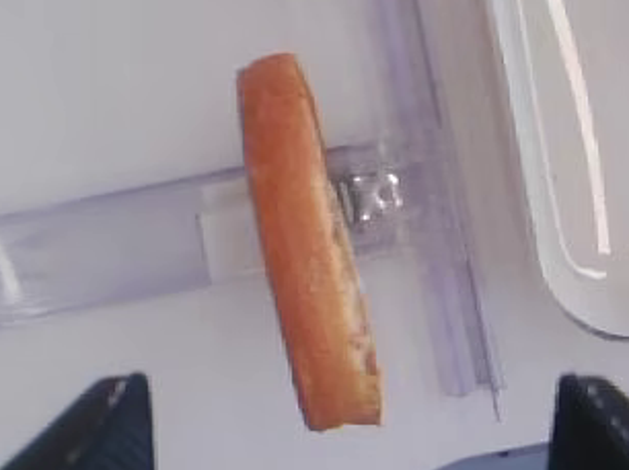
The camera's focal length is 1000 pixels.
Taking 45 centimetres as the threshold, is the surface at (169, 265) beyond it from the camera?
No.
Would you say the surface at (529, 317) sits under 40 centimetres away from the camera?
Yes.
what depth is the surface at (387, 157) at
Approximately 30.2 centimetres.
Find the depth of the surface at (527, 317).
Approximately 31.3 centimetres.
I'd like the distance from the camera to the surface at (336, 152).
Approximately 30.2 centimetres.
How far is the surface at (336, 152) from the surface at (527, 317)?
Approximately 7.9 centimetres.
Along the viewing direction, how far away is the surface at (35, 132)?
Approximately 30.1 centimetres.
